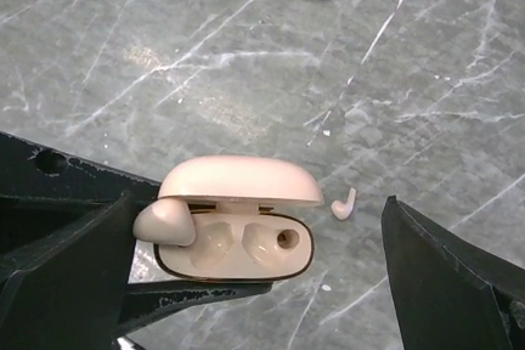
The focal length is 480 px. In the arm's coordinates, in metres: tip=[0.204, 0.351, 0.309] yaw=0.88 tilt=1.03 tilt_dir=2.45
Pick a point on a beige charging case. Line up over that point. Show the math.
Beige charging case: at (212, 225)
Where the gripper would land: (258, 210)
Offset right in the picture ≈ -0.015 m
Offset up in the picture ≈ -0.005 m
Picture right, in the arm's axes = (cos(yaw), sin(yaw)) = (cos(0.88), sin(0.88)) = (0.637, 0.771)
Picture up, in the arm's axes = (-sin(yaw), cos(yaw)) = (-0.771, 0.637)
Move = offset right × picture right + offset up × picture up = -0.015 × (0.637, 0.771) + (-0.005) × (-0.771, 0.637) = (-0.006, -0.015) m
New position = tip + move = (0.204, 0.351) + (-0.006, -0.015) = (0.198, 0.336) m
Distance to move = √((-0.006)² + (-0.015)²) = 0.016 m
Lined up to begin with (within 0.02 m)? 0.016 < 0.02, so yes
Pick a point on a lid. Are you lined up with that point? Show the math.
Lid: at (218, 178)
Where the gripper would land: (258, 210)
Offset right in the picture ≈ -0.011 m
Offset up in the picture ≈ 0.009 m
Picture right, in the arm's axes = (cos(yaw), sin(yaw)) = (cos(0.88), sin(0.88)) = (0.637, 0.771)
Picture up, in the arm's axes = (-sin(yaw), cos(yaw)) = (-0.771, 0.637)
Move = offset right × picture right + offset up × picture up = -0.011 × (0.637, 0.771) + 0.009 × (-0.771, 0.637) = (-0.014, -0.003) m
New position = tip + move = (0.204, 0.351) + (-0.014, -0.003) = (0.190, 0.348) m
Distance to move = √((-0.014)² + (-0.003)²) = 0.014 m
Lined up (within 0.02 m)? 0.014 < 0.02, so yes
